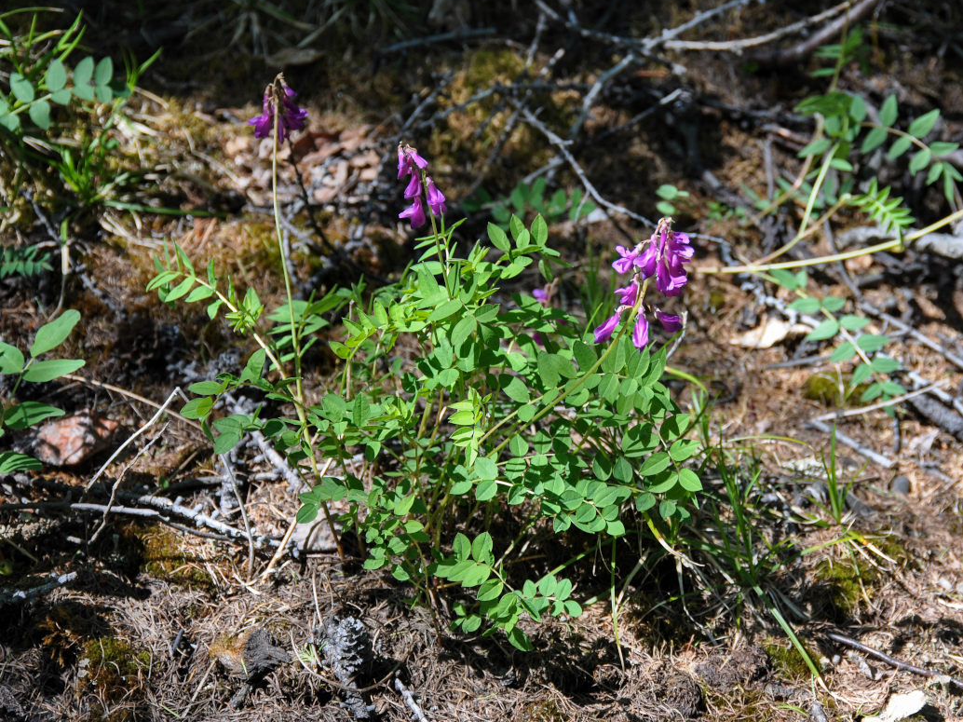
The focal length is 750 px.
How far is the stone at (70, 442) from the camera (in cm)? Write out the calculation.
Edges: (34, 453), (118, 423)
Real size ≈ 28.4 cm
Apparent size = sqrt((118 - 34)^2 + (453 - 423)^2) = 89 px
Depth = focal length * real size / apparent size = 750 * 28.4 / 89 = 239.3 cm
